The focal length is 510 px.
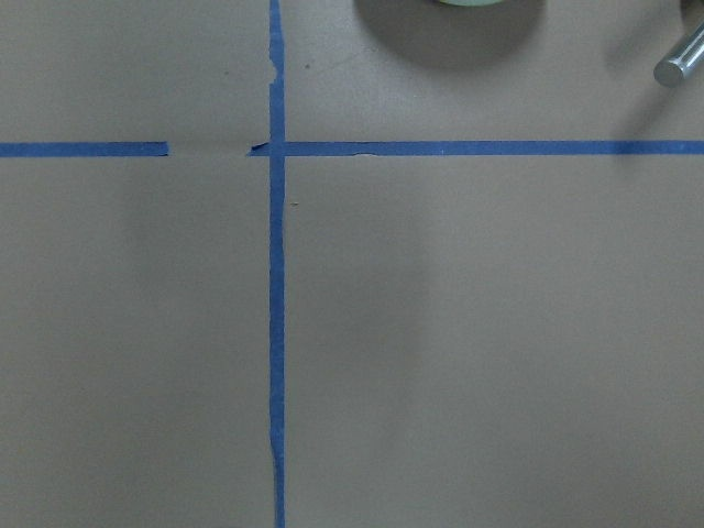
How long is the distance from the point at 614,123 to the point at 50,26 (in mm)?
390

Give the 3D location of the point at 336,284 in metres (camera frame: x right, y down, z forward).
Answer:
(-0.012, 0.015, 0.338)

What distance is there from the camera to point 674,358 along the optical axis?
1.138ft

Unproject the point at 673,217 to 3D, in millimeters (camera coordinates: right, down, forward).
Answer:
(222, -31, 352)

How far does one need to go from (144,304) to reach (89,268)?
42mm

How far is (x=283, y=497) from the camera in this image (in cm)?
32.9

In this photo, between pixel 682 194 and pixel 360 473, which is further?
pixel 682 194

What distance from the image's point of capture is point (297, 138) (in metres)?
0.342

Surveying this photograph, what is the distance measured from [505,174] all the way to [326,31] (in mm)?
157

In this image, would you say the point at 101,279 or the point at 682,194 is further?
the point at 682,194

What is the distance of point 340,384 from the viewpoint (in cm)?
33.5

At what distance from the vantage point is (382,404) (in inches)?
13.21

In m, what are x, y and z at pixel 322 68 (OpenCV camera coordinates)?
(-0.021, -0.132, 0.346)

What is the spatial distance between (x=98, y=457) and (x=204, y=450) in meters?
0.067

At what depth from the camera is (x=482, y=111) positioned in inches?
13.77

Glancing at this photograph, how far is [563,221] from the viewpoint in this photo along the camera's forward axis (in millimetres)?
348

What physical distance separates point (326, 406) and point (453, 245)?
0.136m

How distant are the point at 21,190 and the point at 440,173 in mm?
277

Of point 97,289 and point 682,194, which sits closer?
point 97,289

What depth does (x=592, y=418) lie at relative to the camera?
13.45 inches

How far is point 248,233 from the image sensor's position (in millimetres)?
337
